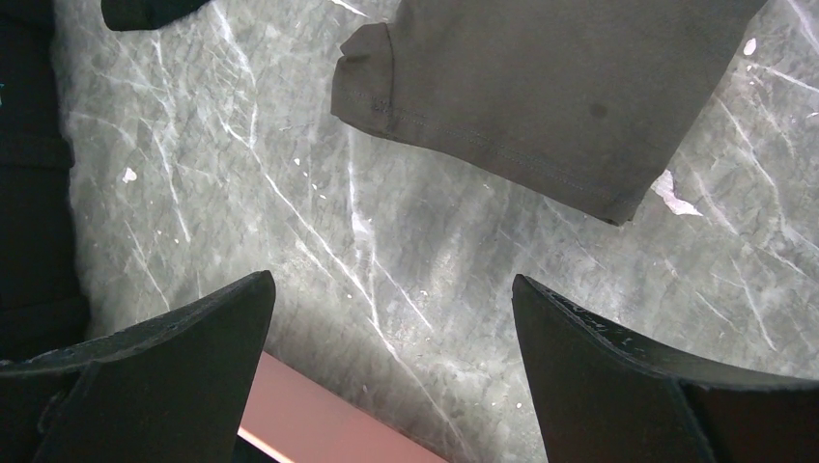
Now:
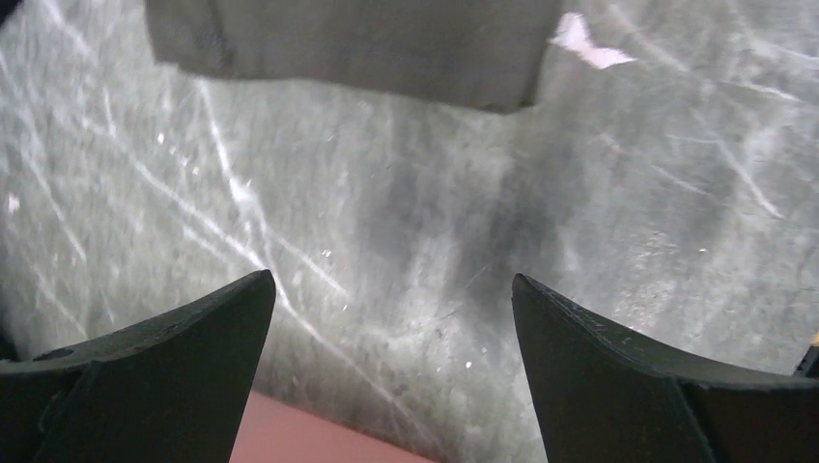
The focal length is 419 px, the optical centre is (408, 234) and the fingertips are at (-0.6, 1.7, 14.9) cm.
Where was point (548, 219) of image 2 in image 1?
[610, 310]
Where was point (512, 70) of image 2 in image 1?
[626, 194]
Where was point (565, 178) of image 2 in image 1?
[630, 284]
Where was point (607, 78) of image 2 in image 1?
[679, 222]
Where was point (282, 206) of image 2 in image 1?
[394, 246]
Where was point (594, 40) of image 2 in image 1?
[676, 193]
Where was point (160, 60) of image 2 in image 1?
[335, 113]
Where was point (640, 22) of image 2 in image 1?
[712, 190]
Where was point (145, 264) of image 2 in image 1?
[249, 261]
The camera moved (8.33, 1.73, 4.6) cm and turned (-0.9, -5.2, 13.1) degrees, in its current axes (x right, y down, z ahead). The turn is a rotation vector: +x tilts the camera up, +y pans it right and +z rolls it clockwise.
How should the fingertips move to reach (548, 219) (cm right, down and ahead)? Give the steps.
In image 1: (610, 310)
Lens distortion: small
With the camera's turn undone = (610, 310) rotated by (0.9, 5.2, -13.1) degrees = (671, 252)
Disparity in x = 671 − 548 = 123 px
Pixels from centre = 671 − 408 = 263 px
Depth = (focal length × move right − pixels from centre × move ahead) ÷ disparity = (419 × 8.33 − 263 × 4.6) ÷ 123 = (3490.27 − 1209.8) ÷ 123 = 2280.47 ÷ 123 = 18.5 cm
Right of the camera = (x − centre x) × depth ÷ focal length = (548 − 408) × 18.5 ÷ 419 = 6.2 cm
Down from the camera = (y − centre y) × depth ÷ focal length = (219 − 234) × 18.5 ÷ 419 = -0.7 cm
From the fingertips = (right, down, depth) − fingertips = (6.2, -0.7, 18.5) − (-0.6, 1.7, 14.9) = (6.8, -2.4, 3.6) cm
Would the fingertips close on that exact spot? no
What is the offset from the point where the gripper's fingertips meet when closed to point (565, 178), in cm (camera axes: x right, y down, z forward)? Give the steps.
In image 1: (630, 284)
Lens distortion: small
With the camera's turn undone = (630, 284) rotated by (0.9, 5.2, -13.1) degrees = (686, 221)
Disparity in x = 686 − 565 = 121 px
Pixels from centre = 686 − 408 = 278 px
Depth = (focal length × move right − pixels from centre × move ahead) ÷ disparity = (419 × 8.33 − 278 × 4.6) ÷ 121 = (3490.27 − 1278.8) ÷ 121 = 2211.47 ÷ 121 = 18.3 cm
Right of the camera = (x − centre x) × depth ÷ focal length = (565 − 408) × 18.3 ÷ 419 = 6.9 cm
Down from the camera = (y − centre y) × depth ÷ focal length = (178 − 234) × 18.3 ÷ 419 = -2.4 cm
From the fingertips = (right, down, depth) − fingertips = (6.9, -2.4, 18.3) − (-0.6, 1.7, 14.9) = (7.5, -4.1, 3.4) cm
Would the fingertips close on that exact spot? no
